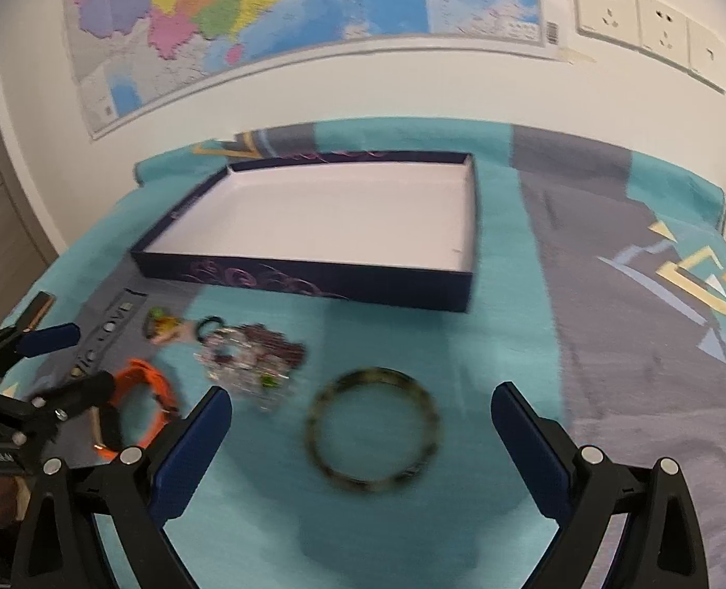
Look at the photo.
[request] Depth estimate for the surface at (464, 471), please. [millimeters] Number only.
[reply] 124
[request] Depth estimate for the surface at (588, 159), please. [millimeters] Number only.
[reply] 302
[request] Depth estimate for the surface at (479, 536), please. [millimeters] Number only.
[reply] 100
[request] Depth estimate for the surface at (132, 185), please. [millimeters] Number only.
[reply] 579
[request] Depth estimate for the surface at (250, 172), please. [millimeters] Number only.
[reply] 403
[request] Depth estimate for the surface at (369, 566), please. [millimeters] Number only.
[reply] 97
